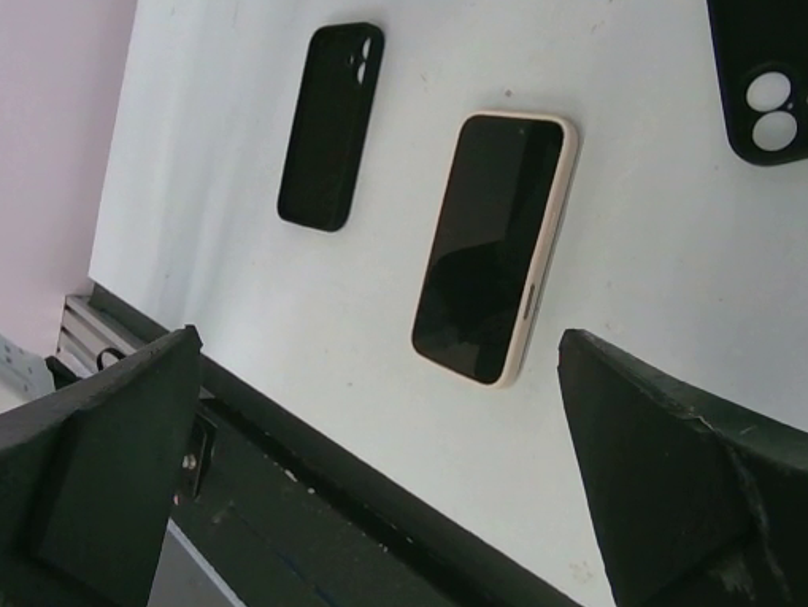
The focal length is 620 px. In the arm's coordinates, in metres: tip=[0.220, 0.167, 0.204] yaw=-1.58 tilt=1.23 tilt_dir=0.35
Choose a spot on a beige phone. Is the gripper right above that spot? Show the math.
Beige phone: pixel (492, 247)
Going straight down, the gripper lands at: (677, 361)
Offset right in the image ≈ -0.089 m
Offset up in the image ≈ 0.066 m
Image right, in the arm's axes = (cos(yaw), sin(yaw)) = (cos(-1.58), sin(-1.58)) = (-0.009, -1.000)
Image up, in the arm's axes = (-sin(yaw), cos(yaw)) = (1.000, -0.009)
Move = offset right * image right + offset up * image up = -0.089 * (-0.009, -1.000) + 0.066 * (1.000, -0.009) = (0.067, 0.088) m
New position = tip + move = (0.220, 0.167) + (0.067, 0.088) = (0.287, 0.255) m
Distance to move = sqrt(0.067^2 + 0.088^2) = 0.111 m
Lined up (within 0.02 m)? 0.111 >= 0.02, so no
